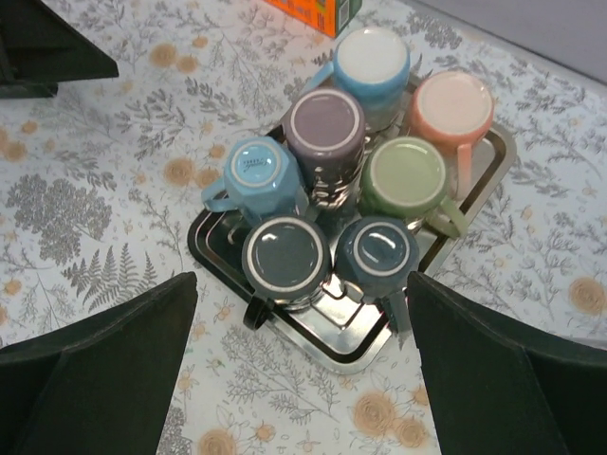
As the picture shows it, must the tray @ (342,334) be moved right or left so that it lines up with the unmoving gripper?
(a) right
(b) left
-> b
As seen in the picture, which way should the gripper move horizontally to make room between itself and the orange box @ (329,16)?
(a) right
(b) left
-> b
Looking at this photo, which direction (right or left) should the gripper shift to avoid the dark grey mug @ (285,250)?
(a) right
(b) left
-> a
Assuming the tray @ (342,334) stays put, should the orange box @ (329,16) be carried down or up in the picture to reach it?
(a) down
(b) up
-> a
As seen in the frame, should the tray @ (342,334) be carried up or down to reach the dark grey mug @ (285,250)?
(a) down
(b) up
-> b
